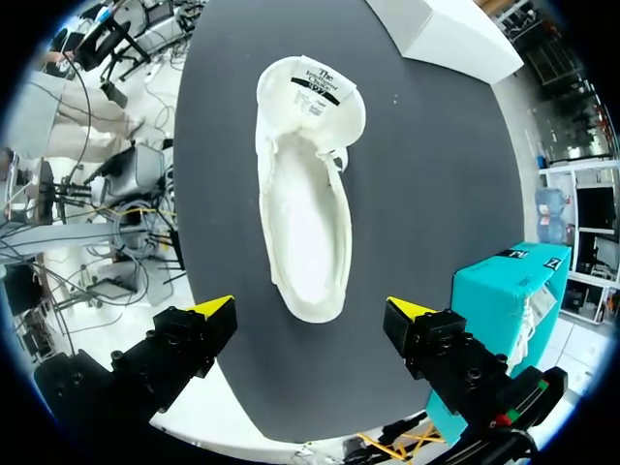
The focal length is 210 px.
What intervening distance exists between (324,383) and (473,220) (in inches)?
14.95

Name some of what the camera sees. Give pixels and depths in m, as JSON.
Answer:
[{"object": "shoe", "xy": [305, 214], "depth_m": 0.252}]

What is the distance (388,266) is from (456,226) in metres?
0.141

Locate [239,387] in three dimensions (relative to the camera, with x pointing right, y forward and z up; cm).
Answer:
(-12.5, 26.7, -28.2)

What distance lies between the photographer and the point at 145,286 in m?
0.648

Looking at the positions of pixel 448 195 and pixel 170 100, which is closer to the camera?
pixel 448 195

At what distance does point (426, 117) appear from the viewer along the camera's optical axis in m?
0.262

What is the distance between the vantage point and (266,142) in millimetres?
146

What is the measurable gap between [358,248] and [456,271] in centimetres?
19.0

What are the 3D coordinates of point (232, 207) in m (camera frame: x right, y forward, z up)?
(-0.100, 0.252, 0.026)

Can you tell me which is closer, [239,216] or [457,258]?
[239,216]

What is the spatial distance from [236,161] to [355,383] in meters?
0.401

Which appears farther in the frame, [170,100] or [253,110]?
[170,100]

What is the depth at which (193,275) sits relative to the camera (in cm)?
25.4

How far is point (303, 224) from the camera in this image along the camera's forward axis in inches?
9.95

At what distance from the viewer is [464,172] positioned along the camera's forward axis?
0.270 m

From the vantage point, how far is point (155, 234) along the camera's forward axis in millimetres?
814

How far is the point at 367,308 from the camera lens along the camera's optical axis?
10.62 inches
